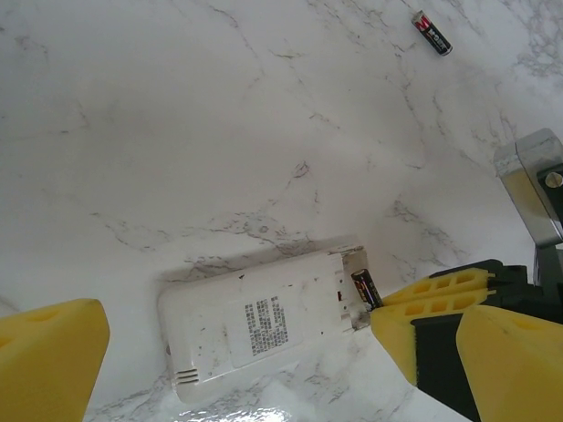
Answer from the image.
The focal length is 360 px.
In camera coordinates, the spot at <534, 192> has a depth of 13.7 centimeters.
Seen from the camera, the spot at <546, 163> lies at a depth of 13.2 centimeters.
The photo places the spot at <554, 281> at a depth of 15.4 centimeters.
